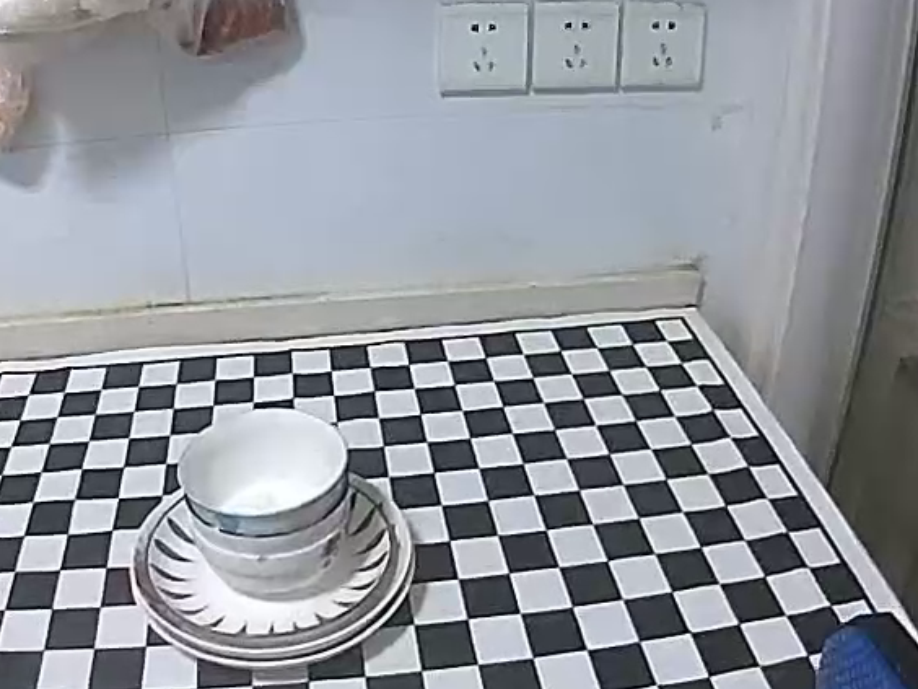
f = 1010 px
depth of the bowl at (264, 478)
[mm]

roughly 671 mm

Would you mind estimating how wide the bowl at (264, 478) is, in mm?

roughly 115 mm

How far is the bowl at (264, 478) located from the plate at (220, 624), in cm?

roughly 10.6 cm

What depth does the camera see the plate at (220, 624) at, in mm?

roughly 658 mm

